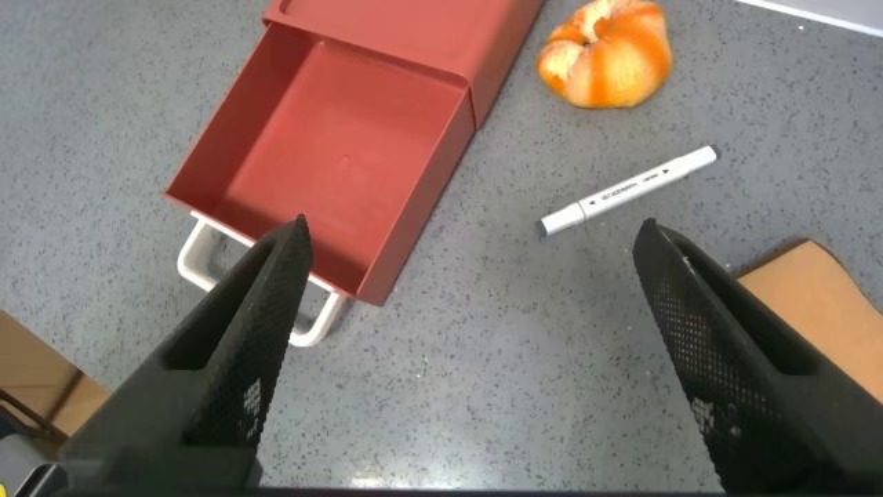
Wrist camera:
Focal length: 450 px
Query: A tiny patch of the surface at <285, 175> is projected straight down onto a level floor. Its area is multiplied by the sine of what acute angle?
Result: 87 degrees
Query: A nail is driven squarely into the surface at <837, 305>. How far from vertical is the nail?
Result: 0 degrees
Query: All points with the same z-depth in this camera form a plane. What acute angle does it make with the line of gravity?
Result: 70 degrees
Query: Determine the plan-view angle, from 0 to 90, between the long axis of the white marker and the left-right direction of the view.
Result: 22 degrees
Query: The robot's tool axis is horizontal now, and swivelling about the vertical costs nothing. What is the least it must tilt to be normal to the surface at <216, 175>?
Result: 1 degree
